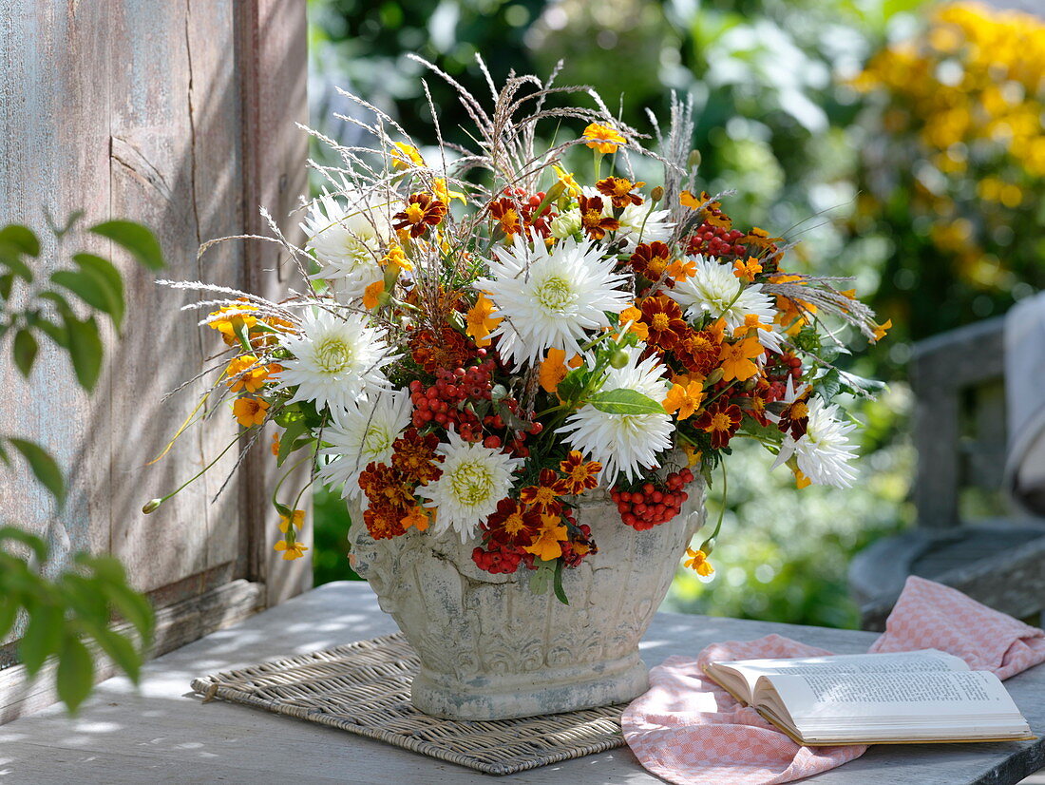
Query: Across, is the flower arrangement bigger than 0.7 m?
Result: no
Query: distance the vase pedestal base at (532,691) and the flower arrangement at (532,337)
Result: 0.29 m
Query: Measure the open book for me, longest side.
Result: 0.22 m
